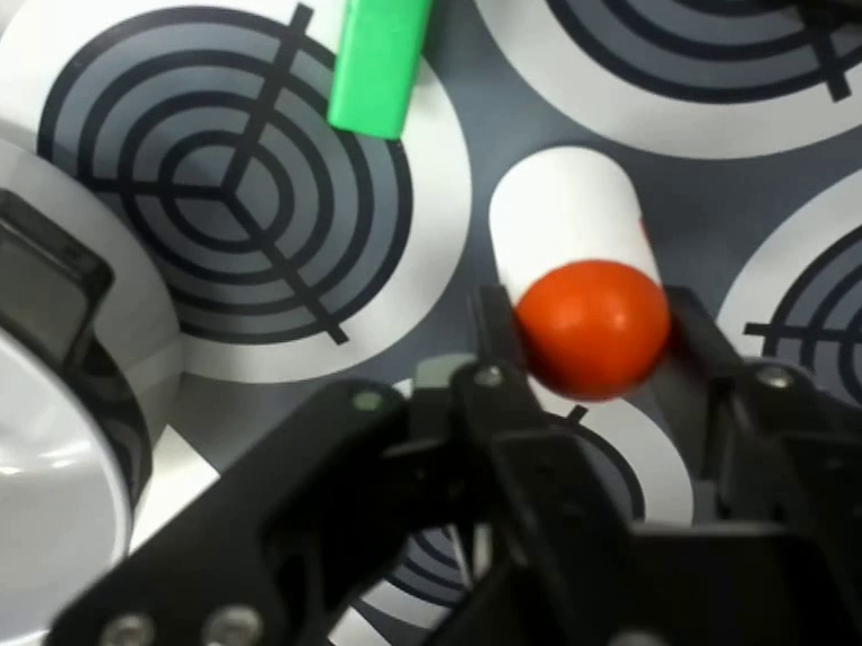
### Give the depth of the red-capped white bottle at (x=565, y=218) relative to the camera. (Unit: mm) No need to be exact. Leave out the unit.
168

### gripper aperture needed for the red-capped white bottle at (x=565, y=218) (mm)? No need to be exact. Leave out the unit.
30

